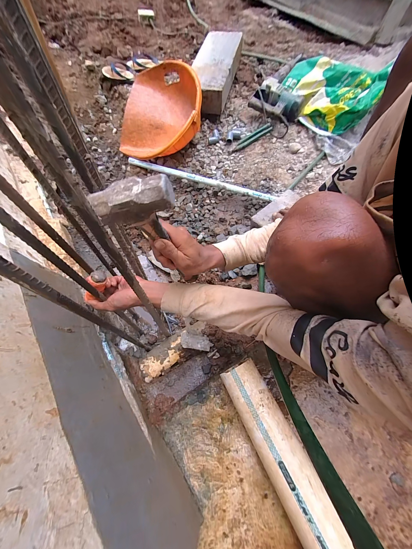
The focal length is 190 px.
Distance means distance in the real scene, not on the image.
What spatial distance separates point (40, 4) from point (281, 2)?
76.05 inches

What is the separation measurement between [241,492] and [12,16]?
0.772 meters

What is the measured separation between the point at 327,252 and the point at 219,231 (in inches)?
25.89

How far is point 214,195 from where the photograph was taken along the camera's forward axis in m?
0.908

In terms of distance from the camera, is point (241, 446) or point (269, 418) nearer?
point (269, 418)

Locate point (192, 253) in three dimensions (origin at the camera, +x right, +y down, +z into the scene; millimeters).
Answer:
(-24, -36, 331)

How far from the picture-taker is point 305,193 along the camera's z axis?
2.806 feet

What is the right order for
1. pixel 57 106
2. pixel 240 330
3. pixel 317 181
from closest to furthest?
pixel 57 106 < pixel 240 330 < pixel 317 181

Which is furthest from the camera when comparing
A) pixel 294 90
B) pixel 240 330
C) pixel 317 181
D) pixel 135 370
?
pixel 294 90

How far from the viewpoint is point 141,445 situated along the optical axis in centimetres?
35.7

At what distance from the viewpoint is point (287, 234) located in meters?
0.222

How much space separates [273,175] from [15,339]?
1.042 meters

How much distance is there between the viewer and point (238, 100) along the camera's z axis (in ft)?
3.489

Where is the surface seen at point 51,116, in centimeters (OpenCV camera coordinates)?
(-15.3, -15.7, 19.1)

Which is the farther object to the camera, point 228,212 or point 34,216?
point 228,212

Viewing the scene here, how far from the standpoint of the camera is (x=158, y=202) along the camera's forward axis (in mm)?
219

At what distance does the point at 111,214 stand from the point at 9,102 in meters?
0.135

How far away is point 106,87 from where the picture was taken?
1154mm

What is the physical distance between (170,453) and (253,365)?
0.269 metres

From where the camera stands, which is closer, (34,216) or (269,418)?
(34,216)

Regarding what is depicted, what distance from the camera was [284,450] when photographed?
380 mm

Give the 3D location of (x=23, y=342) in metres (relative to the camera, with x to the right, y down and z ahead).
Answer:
(-0.241, 0.090, 0.254)

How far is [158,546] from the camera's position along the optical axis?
10.20 inches
